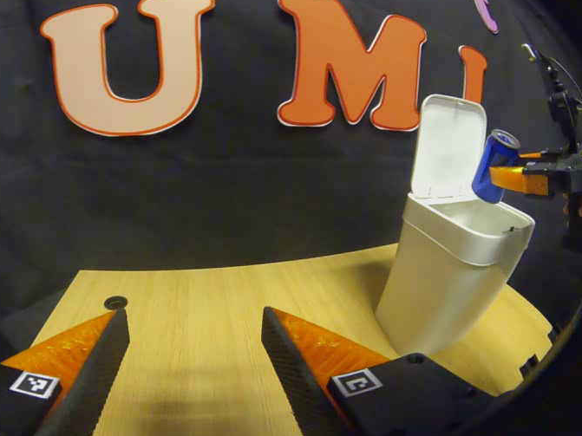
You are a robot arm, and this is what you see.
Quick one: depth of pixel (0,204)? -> approx. 30.1 cm
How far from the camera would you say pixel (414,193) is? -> approx. 47.4 cm
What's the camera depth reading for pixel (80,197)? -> approx. 41.9 cm
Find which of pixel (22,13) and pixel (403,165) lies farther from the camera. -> pixel (403,165)
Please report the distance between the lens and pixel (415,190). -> approx. 47.6 cm
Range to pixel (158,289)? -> approx. 52.0 cm
